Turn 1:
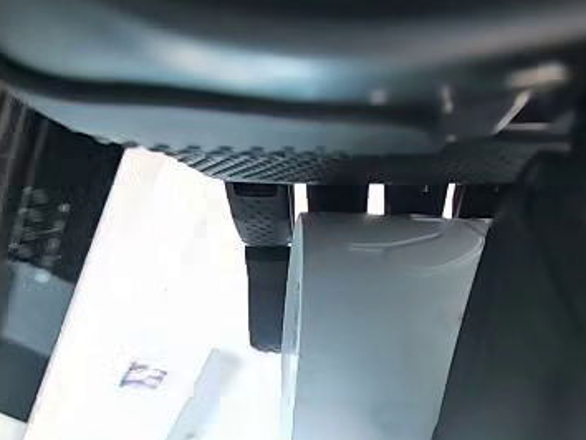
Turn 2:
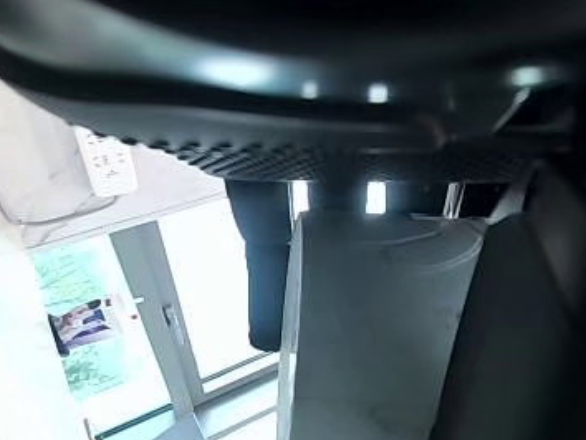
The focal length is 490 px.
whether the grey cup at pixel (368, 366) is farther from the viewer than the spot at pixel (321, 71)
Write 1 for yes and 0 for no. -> 1
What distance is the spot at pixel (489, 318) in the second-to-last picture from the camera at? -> 55 mm
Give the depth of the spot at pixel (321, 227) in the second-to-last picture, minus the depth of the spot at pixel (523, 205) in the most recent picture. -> 56 mm
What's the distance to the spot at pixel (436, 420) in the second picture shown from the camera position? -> 72 mm
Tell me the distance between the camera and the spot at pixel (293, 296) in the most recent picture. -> 100 mm
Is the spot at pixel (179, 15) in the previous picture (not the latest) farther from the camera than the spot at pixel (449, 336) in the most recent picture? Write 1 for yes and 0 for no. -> 0
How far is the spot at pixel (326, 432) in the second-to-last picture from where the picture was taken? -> 90 mm
